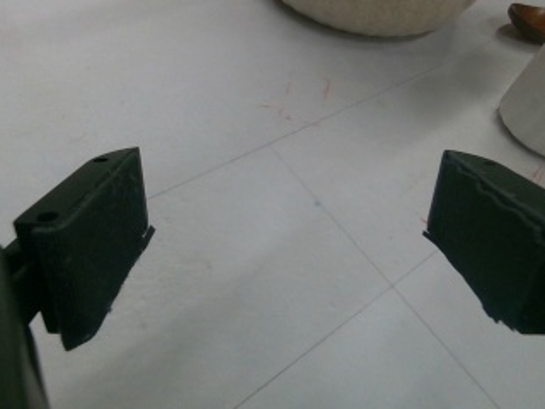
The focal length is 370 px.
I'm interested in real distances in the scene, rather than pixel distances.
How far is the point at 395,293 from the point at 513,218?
94mm

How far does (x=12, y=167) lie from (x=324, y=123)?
0.515 feet

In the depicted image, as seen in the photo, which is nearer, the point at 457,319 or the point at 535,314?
the point at 535,314

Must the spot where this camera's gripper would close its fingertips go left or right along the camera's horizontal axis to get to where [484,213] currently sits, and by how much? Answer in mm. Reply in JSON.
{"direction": "right", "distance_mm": 43}

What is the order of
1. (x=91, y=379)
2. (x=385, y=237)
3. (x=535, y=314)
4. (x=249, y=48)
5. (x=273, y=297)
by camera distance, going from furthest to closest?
(x=249, y=48)
(x=385, y=237)
(x=273, y=297)
(x=91, y=379)
(x=535, y=314)

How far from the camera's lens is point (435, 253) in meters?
0.173

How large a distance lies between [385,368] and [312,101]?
146mm

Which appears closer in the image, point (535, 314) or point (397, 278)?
point (535, 314)

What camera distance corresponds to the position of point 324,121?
210 mm

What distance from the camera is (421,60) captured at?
0.833 feet

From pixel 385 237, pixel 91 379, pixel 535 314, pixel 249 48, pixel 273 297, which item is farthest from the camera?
pixel 249 48

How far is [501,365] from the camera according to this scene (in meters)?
0.147

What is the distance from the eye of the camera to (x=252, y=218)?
169 millimetres

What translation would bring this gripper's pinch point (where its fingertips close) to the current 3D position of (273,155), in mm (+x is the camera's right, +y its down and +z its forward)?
(-2, -20, 83)

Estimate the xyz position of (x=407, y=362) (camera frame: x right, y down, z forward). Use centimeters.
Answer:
(5.2, 6.1, 14.3)

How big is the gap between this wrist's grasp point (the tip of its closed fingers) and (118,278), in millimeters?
49

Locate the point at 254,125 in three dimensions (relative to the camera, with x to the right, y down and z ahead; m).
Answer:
(-0.010, -0.043, 0.201)

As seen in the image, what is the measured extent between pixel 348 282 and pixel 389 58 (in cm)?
16.7

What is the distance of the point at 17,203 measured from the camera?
15.6 centimetres

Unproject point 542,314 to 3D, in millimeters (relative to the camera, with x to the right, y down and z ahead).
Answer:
(51, 21, 71)

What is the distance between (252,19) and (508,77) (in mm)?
181

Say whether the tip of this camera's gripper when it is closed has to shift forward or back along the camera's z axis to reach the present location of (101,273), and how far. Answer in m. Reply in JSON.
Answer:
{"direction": "back", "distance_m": 0.028}

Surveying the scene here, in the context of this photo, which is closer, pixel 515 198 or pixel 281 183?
pixel 515 198

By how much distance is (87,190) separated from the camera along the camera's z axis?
79 mm

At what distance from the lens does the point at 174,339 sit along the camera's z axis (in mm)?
135

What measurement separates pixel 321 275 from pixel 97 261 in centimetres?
10.0

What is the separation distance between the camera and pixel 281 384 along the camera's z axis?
132 mm
